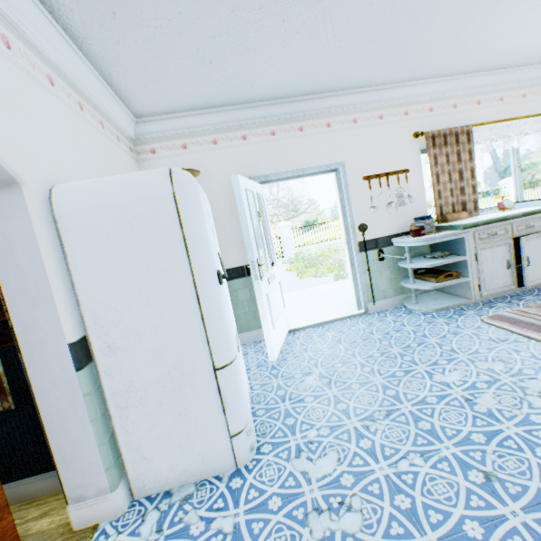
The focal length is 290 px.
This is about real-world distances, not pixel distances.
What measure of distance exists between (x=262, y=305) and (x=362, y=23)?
2.88 m

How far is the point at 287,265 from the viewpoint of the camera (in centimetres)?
1618

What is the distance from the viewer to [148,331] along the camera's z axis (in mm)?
1828

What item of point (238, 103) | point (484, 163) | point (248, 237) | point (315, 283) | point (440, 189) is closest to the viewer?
point (248, 237)

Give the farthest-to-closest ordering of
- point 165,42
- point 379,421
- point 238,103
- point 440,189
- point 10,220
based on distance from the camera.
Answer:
point 440,189 > point 238,103 > point 165,42 > point 379,421 > point 10,220

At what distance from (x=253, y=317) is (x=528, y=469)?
3.16m

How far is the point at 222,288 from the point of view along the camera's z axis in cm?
205

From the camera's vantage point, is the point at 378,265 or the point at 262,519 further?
the point at 378,265

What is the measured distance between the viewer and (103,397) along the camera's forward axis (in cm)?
188

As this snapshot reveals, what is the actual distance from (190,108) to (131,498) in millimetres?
3880

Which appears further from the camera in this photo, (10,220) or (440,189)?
(440,189)

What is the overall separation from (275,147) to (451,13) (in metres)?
2.24

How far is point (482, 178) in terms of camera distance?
6179 cm

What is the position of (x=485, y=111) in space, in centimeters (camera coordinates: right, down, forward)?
(331, -245, 433)

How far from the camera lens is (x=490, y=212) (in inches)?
178

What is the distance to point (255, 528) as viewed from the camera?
1580 mm

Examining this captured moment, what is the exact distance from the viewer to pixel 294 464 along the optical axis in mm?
1940

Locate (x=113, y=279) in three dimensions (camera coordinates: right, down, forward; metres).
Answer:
(-0.94, 0.05, 1.77)

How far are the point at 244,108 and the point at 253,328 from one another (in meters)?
3.01

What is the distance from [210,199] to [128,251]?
2.37 meters

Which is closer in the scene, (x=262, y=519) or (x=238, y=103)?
(x=262, y=519)

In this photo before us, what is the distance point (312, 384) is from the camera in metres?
2.83

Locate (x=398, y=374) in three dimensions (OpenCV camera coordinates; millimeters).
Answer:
(1198, 963, 2694)
